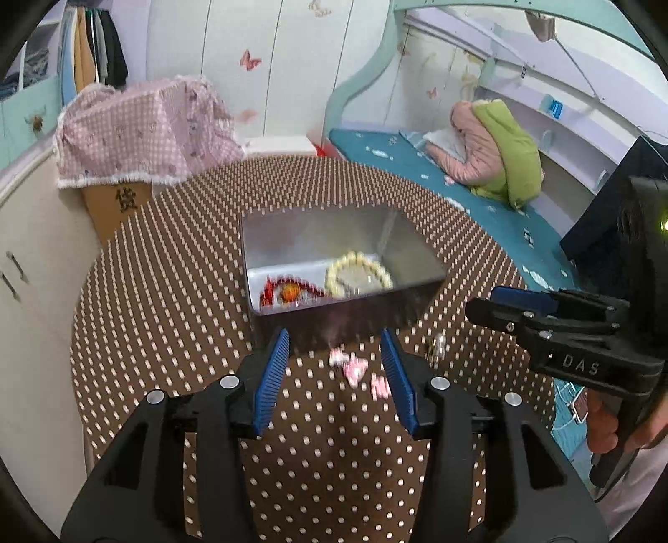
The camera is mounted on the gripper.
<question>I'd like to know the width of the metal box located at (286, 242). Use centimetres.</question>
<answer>11.3 cm.</answer>
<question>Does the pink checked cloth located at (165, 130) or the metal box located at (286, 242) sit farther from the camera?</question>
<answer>The pink checked cloth.</answer>
